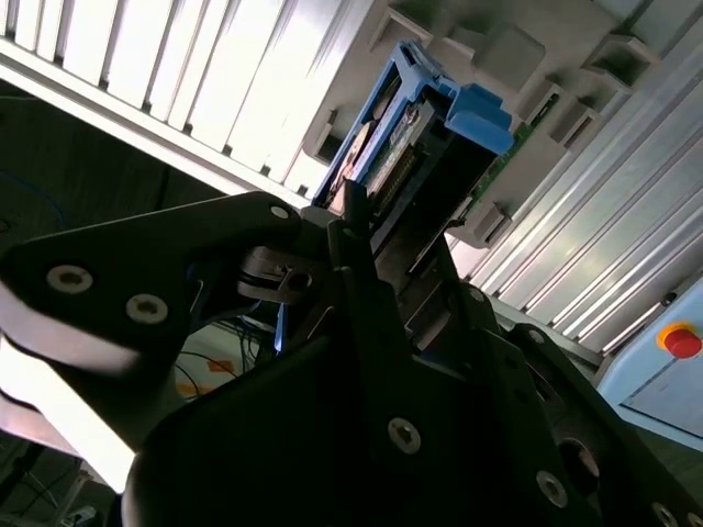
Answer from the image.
Operator: What distance separates the surface at (63, 76) from the camera? Roughly is fine. Say it as you would aloud.
Robot: Thirty-eight centimetres.
Operator: depth of the surface at (658, 79)
Roughly is fine. Say it as you would aloud.
Robot: Thirty-five centimetres.
Operator: Ranking the surface at (672, 136) and the surface at (143, 408) by distance from the camera, which comes out farther?
Robot: The surface at (672, 136).
Operator: Guess how far the surface at (232, 365) is from the lens. Roughly is fine. Say it as you would aloud.
Robot: One hundred fifty centimetres.
Operator: What is the depth value of the surface at (526, 453)? Roughly is fine. Say it as you would aloud.
Robot: Seven centimetres.
